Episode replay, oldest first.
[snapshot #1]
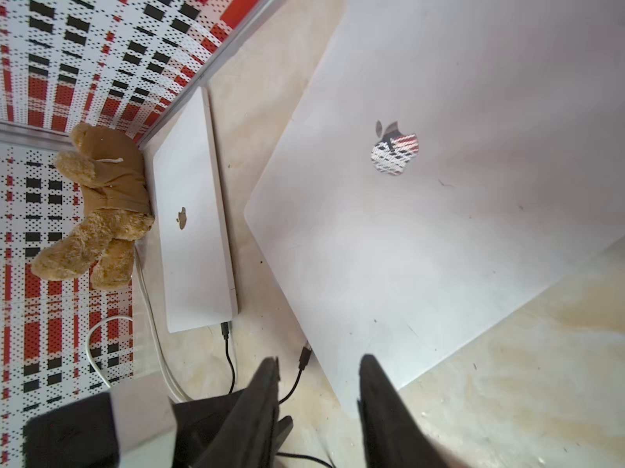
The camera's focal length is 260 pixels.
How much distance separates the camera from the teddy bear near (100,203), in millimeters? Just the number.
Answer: 481
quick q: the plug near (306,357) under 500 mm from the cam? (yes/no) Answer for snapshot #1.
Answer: yes
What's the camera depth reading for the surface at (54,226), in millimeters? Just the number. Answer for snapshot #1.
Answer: 607
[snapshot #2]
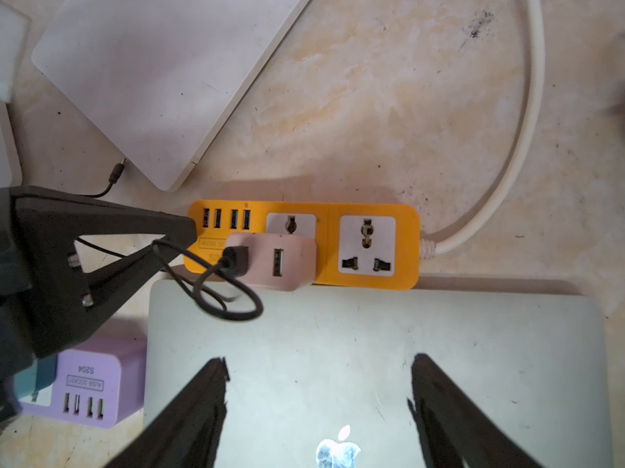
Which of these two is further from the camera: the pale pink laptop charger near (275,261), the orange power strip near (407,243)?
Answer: orange power strip
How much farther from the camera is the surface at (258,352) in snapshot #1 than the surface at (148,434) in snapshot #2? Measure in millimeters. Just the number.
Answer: 229
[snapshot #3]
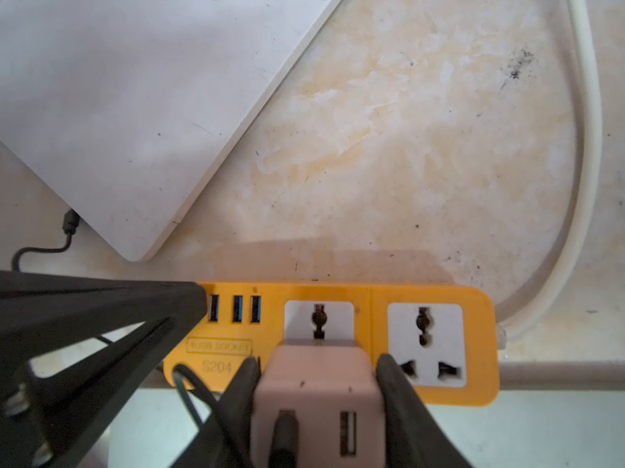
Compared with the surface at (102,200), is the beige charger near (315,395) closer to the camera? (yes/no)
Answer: yes
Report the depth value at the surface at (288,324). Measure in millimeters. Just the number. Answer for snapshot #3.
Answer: 130
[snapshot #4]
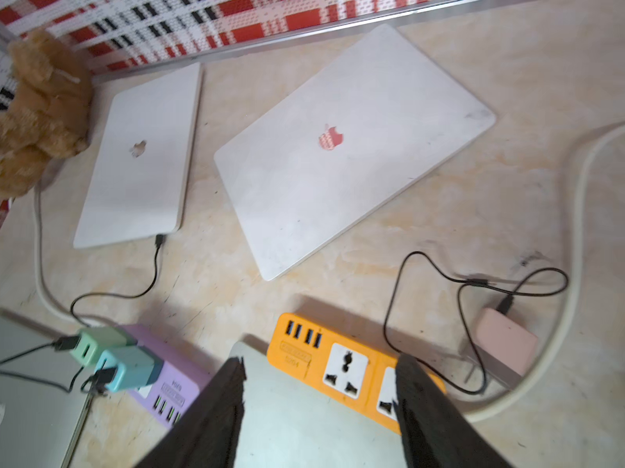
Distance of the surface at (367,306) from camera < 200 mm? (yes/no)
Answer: no
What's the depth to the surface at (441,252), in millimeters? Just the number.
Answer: 267
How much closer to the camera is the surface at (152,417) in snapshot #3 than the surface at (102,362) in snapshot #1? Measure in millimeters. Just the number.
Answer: 504
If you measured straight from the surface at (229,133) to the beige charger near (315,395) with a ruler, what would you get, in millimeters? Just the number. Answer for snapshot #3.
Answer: 143
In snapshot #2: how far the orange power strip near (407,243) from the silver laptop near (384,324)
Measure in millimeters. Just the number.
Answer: 53
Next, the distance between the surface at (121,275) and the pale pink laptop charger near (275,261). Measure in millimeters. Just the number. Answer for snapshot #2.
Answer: 97
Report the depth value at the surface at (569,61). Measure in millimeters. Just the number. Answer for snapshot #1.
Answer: 115
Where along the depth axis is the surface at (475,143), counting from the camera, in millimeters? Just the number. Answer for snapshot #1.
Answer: 140
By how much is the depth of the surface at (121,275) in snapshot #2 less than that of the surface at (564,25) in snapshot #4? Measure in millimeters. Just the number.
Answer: 141
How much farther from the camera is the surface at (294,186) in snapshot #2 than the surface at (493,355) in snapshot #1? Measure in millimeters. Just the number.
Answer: 60
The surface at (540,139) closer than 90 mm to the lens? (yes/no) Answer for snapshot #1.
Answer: no
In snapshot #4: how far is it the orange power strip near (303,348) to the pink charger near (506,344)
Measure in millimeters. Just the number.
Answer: 171
